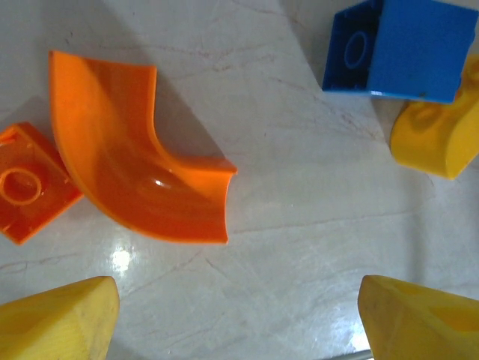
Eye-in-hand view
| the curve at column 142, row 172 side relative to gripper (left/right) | left |
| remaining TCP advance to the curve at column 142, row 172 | 0.035 metres |
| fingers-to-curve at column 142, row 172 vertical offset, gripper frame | up by 0.025 metres |
